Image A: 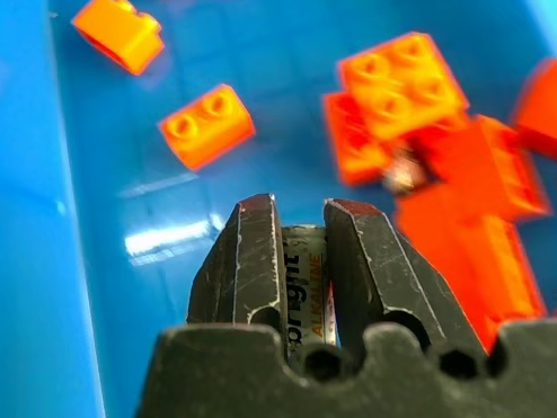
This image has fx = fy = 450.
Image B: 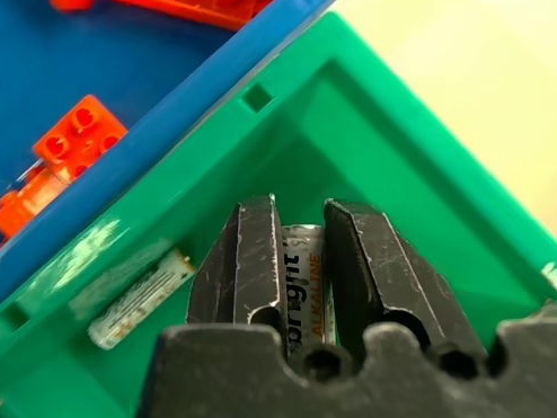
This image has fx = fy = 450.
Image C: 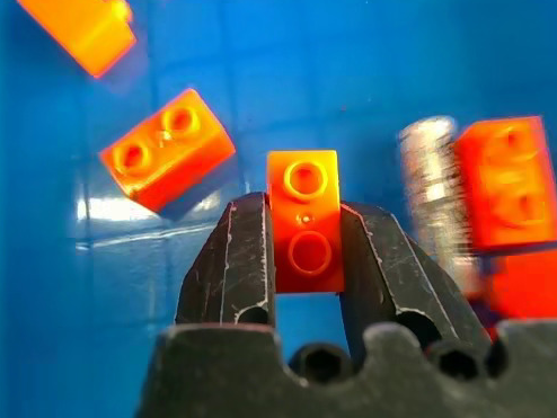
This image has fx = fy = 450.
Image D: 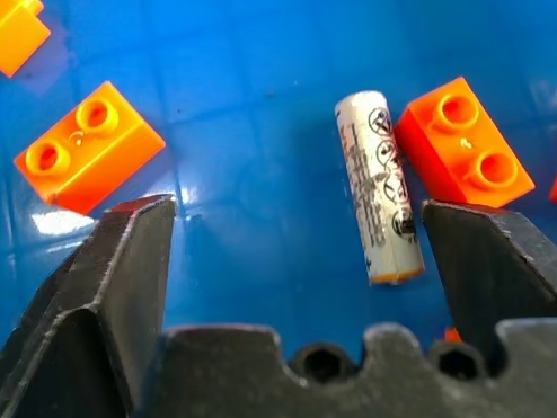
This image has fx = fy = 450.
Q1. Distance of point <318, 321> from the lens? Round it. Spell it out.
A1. eleven centimetres

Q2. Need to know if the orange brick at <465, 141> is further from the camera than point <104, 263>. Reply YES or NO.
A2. YES

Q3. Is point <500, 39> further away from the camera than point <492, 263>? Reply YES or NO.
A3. YES

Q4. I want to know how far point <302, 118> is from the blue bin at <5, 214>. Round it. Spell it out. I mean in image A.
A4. eleven centimetres

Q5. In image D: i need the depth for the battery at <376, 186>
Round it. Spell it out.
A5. eleven centimetres

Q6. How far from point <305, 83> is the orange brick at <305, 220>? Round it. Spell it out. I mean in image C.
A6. five centimetres

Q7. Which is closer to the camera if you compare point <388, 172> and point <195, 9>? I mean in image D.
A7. point <388, 172>

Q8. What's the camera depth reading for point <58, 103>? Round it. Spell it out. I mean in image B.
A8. eighteen centimetres

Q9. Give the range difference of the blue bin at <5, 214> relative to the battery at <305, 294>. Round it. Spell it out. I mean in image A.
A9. three centimetres

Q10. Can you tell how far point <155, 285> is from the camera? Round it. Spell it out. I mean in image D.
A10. nine centimetres

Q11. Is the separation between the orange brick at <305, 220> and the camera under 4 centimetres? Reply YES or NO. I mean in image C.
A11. NO

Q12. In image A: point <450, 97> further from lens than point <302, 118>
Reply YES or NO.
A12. NO

